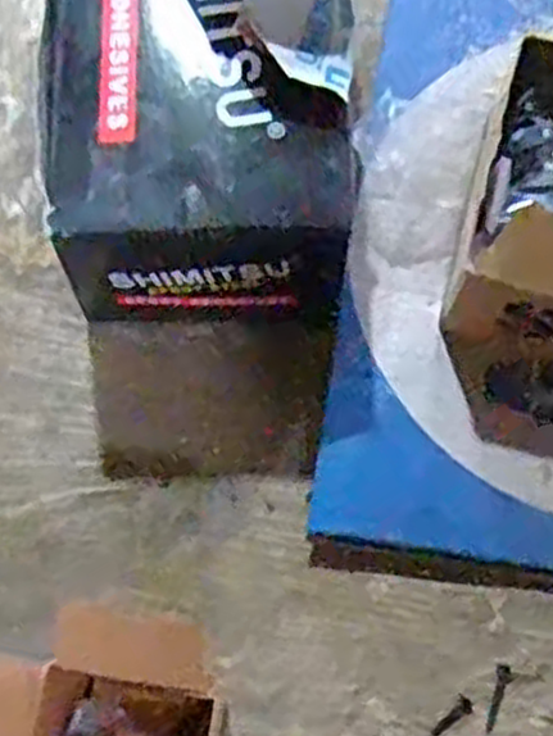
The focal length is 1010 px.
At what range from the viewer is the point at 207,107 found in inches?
18.05

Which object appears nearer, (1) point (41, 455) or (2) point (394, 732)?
(2) point (394, 732)

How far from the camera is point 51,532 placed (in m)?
0.49

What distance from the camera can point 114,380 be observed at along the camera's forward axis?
0.52 m

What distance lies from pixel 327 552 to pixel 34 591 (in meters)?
0.14

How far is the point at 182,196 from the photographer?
450 mm

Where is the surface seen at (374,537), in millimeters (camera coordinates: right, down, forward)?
(48, 83, 489)

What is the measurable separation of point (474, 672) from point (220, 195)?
0.25 metres

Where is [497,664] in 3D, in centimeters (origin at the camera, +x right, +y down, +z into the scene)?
(10.5, 14.1, 46.9)

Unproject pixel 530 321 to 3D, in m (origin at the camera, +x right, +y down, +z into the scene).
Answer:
(0.119, -0.022, 0.471)

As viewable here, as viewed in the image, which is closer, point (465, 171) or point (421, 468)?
point (421, 468)

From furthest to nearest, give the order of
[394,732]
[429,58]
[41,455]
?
[429,58], [41,455], [394,732]

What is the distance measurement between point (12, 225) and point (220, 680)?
0.27 metres

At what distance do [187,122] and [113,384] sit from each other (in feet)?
0.46

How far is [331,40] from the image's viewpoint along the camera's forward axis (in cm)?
46.6

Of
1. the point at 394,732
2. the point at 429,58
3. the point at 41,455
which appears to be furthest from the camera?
the point at 429,58

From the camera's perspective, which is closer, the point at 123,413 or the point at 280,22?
the point at 280,22

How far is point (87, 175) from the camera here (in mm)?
453

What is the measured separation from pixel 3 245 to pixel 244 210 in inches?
6.57

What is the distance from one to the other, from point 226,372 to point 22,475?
114 millimetres

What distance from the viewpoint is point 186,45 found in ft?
1.53

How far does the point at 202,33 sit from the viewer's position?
1.536 ft

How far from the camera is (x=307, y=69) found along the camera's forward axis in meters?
0.46
